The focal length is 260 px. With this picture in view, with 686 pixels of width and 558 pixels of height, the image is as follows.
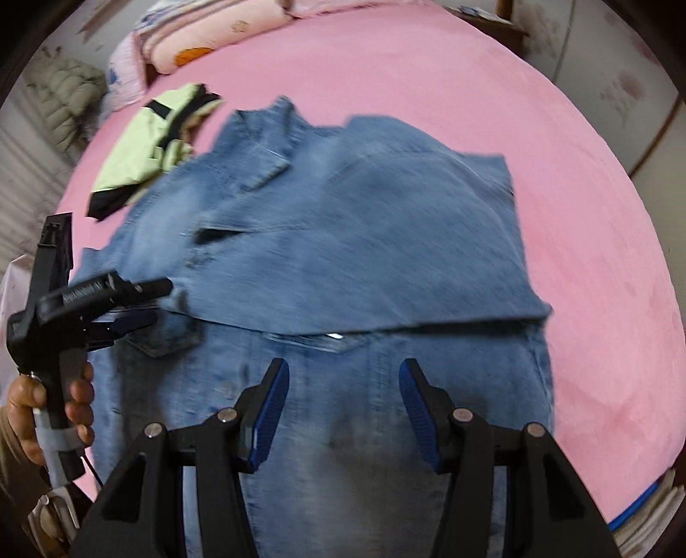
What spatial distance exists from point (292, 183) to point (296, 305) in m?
0.146

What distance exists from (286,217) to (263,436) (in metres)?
0.227

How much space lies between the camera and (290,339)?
0.708 ft

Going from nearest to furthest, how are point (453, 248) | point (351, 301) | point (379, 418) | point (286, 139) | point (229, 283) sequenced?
point (453, 248) → point (379, 418) → point (351, 301) → point (229, 283) → point (286, 139)

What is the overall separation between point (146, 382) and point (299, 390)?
0.183 meters

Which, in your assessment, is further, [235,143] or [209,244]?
[235,143]

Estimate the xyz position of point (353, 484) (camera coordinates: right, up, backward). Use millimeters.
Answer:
(7, -141, -161)

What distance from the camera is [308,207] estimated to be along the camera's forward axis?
10.18 inches

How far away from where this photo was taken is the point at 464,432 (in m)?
0.066

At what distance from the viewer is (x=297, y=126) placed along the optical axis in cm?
28.8

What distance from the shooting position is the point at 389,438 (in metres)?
0.172

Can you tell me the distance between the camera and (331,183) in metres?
0.202

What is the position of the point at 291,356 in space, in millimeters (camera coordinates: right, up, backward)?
(-44, -50, -211)

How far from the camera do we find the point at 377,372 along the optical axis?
0.639 ft

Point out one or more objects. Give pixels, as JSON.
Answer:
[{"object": "blue denim jacket", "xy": [352, 240]}, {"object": "grey padded coat", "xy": [59, 99]}, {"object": "pink bed", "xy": [578, 214]}]

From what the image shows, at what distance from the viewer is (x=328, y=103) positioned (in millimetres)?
332

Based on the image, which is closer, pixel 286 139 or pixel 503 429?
pixel 503 429

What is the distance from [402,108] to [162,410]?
1.592 feet
